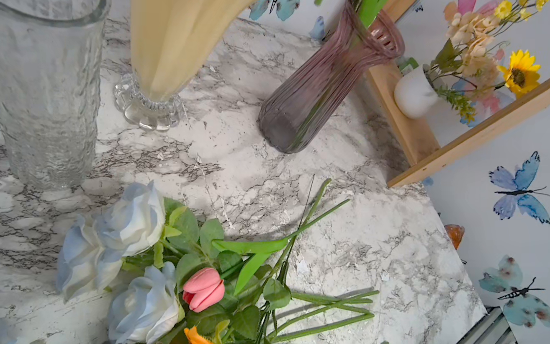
Prompt: what is distance of pixel column 315, row 232 to the camera
Response: ~46.0 cm

Prompt: Find the distance between pixel column 295, row 106 and the camera.
Response: ~42.3 cm

Prompt: Pick the farther one: pixel column 206, row 182 or pixel column 241, row 337.
Response: pixel column 206, row 182

Prompt: Which is nearer to us in this shot, pixel column 245, row 187 or pixel column 135, row 54?
Response: pixel column 135, row 54

Prompt: I want to know how far pixel column 245, row 187 is from pixel column 241, row 337.
Response: ~20.2 cm

Prompt: How far from the camera would you say pixel column 92, row 301 is?
Response: ~24.6 cm

Prompt: How far is pixel column 315, row 232 located from pixel column 92, row 301?
Response: ~32.4 cm

